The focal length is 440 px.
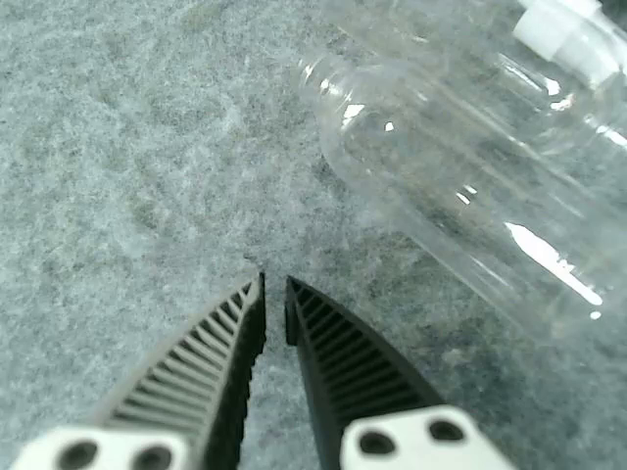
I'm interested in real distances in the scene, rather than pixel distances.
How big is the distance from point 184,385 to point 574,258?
118mm

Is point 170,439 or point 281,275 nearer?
point 170,439

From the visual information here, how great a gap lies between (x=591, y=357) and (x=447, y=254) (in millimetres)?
51

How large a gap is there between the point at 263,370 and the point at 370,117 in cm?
9.4

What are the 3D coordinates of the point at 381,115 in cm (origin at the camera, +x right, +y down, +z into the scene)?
(2.4, -4.4, 15.5)

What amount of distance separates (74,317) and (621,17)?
8.64 inches

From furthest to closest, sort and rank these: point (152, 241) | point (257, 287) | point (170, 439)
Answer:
1. point (152, 241)
2. point (257, 287)
3. point (170, 439)

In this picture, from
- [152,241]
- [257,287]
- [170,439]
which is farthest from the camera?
[152,241]

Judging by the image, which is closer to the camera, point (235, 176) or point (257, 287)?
point (257, 287)

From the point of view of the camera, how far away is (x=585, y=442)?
0.415ft

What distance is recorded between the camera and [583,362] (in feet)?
0.429

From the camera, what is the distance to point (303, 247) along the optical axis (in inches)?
5.85

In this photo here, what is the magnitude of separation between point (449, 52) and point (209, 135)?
9.1 centimetres

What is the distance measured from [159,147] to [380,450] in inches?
5.20

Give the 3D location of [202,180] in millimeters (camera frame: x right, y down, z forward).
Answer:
(-40, -21, 158)

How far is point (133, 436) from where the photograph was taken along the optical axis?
2.96 inches

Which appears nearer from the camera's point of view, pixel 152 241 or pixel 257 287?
pixel 257 287

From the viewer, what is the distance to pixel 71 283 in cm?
15.7

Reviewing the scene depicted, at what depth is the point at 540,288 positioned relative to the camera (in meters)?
0.136

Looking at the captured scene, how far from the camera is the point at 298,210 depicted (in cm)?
15.2

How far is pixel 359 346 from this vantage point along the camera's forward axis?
0.101 meters

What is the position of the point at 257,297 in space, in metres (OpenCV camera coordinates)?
(-0.016, 0.016, 0.124)

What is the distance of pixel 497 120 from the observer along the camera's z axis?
149 millimetres
